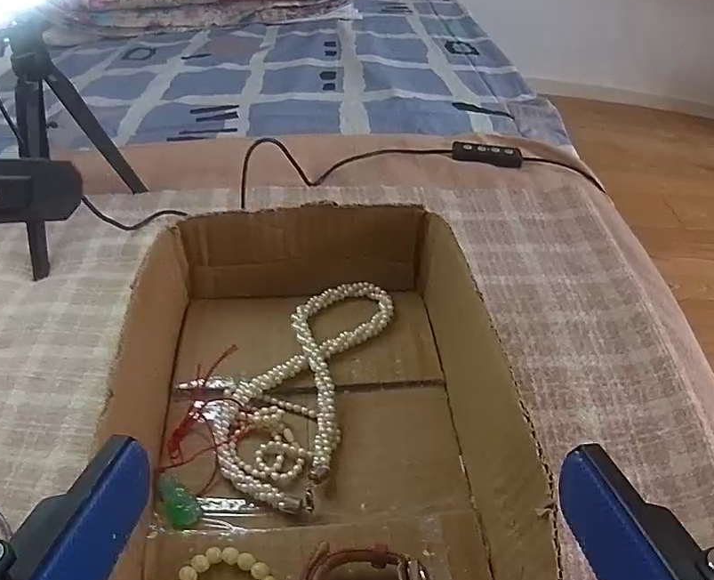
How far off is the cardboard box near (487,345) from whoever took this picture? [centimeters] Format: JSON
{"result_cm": 25.4}
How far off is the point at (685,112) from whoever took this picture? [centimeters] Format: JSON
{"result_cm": 159.9}
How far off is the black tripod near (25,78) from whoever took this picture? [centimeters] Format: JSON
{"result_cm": 34.5}
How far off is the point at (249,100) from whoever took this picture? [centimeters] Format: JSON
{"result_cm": 69.0}
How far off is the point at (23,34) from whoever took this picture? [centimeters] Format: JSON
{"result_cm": 32.8}
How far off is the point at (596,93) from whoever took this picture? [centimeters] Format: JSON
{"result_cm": 158.5}
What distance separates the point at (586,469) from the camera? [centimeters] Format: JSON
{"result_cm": 9.8}
